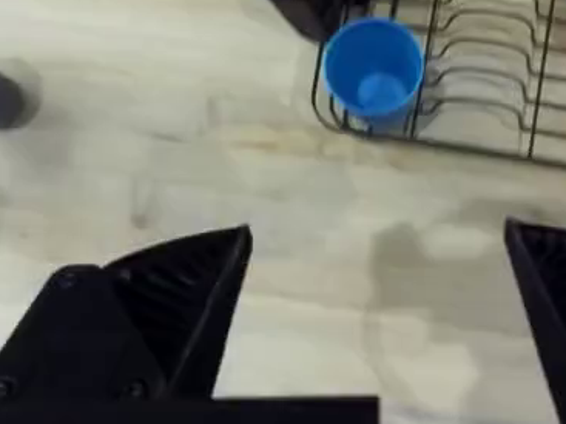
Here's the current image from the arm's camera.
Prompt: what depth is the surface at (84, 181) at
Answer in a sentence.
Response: The depth is 587 millimetres.

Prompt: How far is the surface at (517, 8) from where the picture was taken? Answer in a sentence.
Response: It's about 510 millimetres away.

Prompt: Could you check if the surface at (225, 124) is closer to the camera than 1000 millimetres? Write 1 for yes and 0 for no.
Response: 1

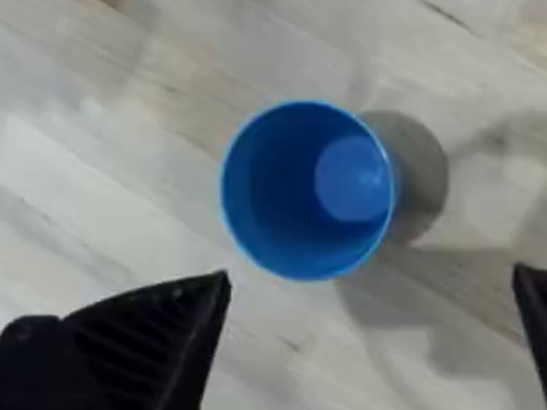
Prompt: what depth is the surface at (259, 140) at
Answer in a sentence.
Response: The depth is 290 millimetres.

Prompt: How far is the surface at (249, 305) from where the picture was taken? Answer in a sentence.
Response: It's about 391 millimetres away.

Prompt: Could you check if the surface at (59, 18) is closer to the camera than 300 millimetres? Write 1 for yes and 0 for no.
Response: 0

